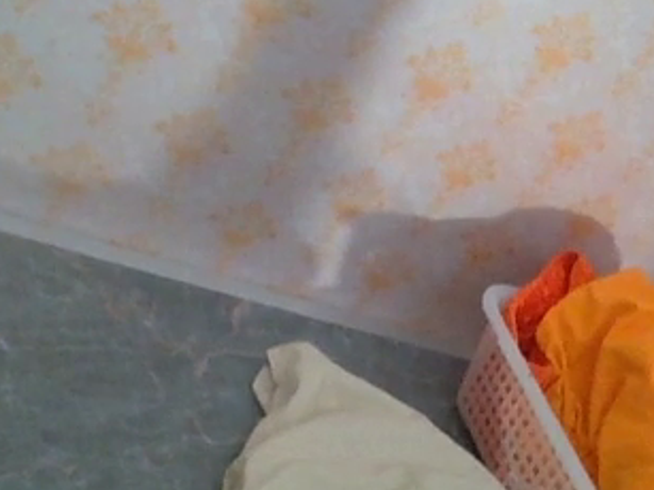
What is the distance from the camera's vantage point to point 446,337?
794 millimetres

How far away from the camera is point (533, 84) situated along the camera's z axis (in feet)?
2.103

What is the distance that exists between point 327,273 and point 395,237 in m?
0.068

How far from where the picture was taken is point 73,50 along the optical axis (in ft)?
1.816

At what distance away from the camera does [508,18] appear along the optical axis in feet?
1.961

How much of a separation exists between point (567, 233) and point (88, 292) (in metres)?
0.421

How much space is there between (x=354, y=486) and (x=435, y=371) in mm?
236

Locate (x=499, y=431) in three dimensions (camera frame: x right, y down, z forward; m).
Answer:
(0.132, 0.142, 0.646)

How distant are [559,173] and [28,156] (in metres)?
0.424

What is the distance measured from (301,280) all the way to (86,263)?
196mm

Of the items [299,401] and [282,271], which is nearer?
[299,401]

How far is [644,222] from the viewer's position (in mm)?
765

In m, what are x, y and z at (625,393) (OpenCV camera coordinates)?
(0.223, 0.110, 0.629)

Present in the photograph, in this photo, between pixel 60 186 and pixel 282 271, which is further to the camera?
pixel 282 271

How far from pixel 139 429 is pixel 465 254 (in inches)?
13.61

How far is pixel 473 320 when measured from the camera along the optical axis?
810 mm

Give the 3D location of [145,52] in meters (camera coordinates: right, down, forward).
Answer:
(-0.123, -0.131, 0.565)

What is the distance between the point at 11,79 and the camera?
560 mm

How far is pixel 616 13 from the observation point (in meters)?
0.611

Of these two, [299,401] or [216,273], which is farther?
[216,273]

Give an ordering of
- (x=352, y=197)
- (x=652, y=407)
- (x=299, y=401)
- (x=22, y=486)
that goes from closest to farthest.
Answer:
1. (x=22, y=486)
2. (x=299, y=401)
3. (x=652, y=407)
4. (x=352, y=197)

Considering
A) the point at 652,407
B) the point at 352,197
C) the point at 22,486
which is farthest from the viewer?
the point at 352,197

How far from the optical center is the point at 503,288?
2.224 feet
